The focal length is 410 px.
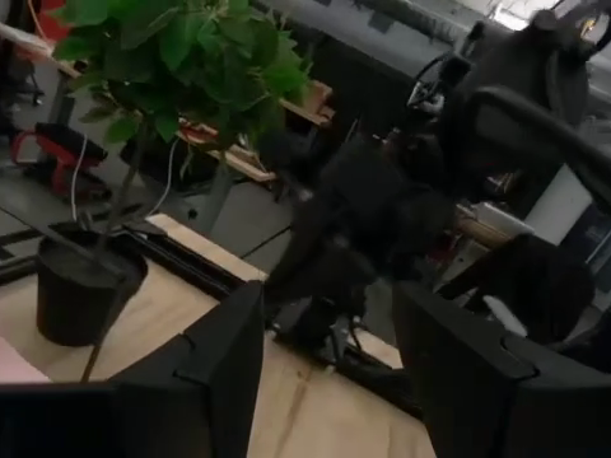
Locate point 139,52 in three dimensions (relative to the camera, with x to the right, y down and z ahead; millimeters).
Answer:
(-120, -128, 294)

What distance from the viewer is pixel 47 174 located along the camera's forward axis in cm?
247.7

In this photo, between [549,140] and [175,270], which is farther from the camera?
[175,270]

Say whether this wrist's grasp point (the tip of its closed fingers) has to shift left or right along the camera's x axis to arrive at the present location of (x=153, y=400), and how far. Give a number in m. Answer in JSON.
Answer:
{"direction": "left", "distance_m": 0.023}

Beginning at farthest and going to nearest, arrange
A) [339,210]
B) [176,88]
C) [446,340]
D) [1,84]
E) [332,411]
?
1. [1,84]
2. [332,411]
3. [176,88]
4. [339,210]
5. [446,340]

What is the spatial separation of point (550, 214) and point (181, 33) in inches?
183.98

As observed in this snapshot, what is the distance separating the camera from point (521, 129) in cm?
19.8

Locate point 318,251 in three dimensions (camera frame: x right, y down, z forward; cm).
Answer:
(0.8, 1.4, 25.8)

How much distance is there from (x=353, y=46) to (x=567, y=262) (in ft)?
11.217

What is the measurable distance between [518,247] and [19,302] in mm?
2133

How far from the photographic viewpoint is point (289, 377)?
1.997 feet

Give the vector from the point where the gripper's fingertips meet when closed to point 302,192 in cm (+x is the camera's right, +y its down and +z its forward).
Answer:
(-0.9, -4.4, 16.3)

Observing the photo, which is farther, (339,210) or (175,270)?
(175,270)

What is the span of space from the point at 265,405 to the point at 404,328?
0.489m

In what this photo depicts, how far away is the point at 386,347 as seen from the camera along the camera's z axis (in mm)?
783

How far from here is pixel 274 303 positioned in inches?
10.91

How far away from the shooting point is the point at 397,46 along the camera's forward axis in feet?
14.577

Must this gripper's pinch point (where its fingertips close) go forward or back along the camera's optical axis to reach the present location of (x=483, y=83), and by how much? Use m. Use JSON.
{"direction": "forward", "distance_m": 0.087}

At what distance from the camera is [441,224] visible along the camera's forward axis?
0.260 metres

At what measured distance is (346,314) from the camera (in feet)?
2.201

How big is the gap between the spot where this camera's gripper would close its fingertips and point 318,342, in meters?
0.587

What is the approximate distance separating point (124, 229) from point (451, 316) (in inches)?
29.15

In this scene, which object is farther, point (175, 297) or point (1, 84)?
point (1, 84)

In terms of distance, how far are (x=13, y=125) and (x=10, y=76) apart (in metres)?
0.327

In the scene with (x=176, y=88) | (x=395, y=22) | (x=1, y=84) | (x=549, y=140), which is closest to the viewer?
(x=549, y=140)

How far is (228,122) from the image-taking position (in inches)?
13.66

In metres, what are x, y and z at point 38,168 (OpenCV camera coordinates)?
(-1.642, -0.371, 2.469)
